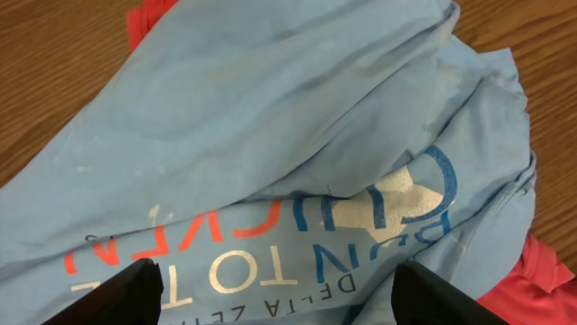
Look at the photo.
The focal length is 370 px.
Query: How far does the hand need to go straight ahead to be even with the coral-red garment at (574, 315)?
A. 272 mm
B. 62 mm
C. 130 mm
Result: C.
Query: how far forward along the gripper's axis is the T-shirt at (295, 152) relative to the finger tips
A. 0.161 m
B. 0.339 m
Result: A.
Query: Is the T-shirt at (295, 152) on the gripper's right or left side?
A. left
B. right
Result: B.
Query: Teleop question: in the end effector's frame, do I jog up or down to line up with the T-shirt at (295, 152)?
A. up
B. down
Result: B.
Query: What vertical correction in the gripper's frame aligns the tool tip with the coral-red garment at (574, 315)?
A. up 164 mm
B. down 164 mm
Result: B.
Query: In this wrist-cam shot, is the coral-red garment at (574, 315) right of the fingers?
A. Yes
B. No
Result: A.
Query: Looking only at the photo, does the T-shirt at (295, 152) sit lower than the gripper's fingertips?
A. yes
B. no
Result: B.
